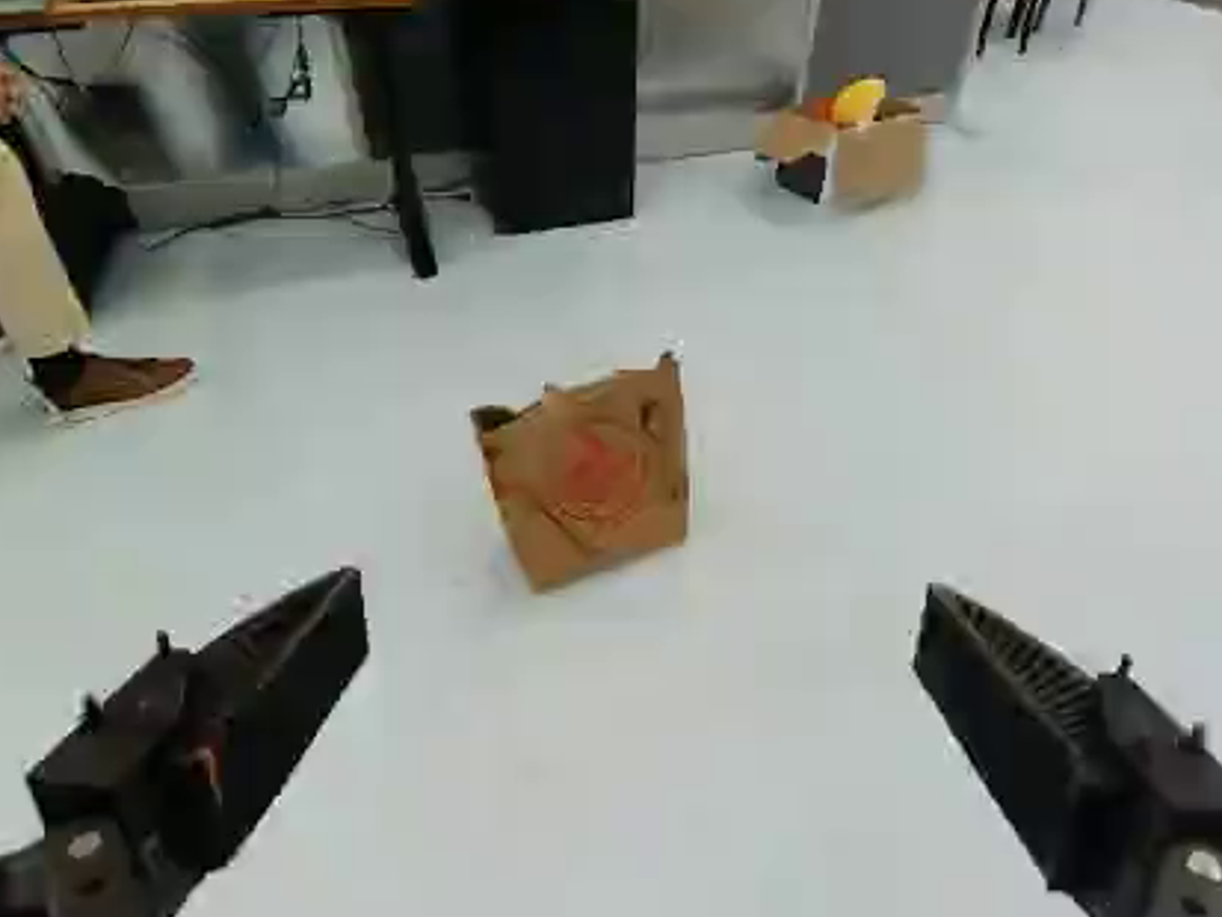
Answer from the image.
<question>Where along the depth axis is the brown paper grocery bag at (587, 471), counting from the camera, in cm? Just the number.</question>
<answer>109.7</answer>
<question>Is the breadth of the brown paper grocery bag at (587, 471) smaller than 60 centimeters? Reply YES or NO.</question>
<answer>YES</answer>
